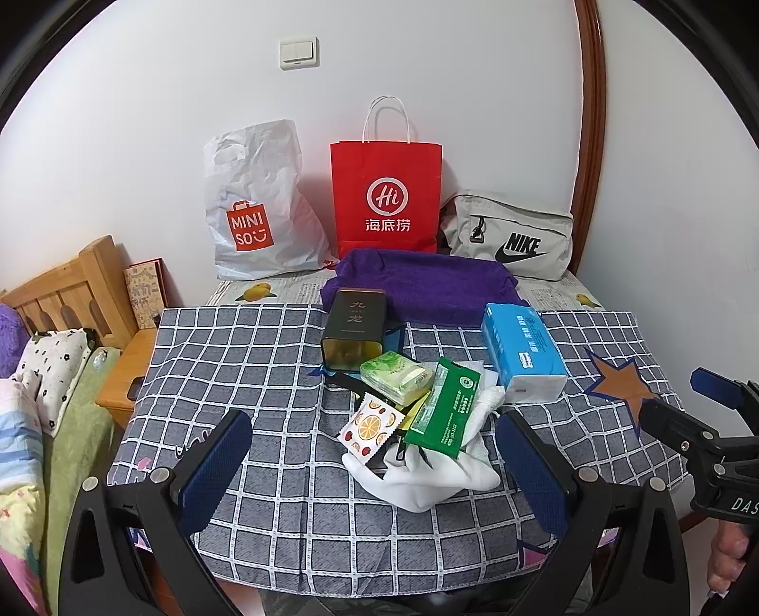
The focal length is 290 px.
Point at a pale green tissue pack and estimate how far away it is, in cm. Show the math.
Position in the image: (396, 379)
Edges: (382, 393), (410, 359)
Apparent size = √((410 - 382)² + (393 - 359)²) = 44 px
Real size ≈ 5.2 cm
Distance from the camera = focal length · real size / apparent size = 290 · 5.2 / 44 = 34.3 cm
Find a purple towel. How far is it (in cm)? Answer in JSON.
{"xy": [422, 284], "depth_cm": 57.8}
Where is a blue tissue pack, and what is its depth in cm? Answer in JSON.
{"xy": [522, 350], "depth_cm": 34.4}
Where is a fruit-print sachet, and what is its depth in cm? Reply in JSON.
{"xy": [370, 427], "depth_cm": 29.4}
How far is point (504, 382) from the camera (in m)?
0.344
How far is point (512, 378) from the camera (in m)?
0.321
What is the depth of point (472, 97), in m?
0.522
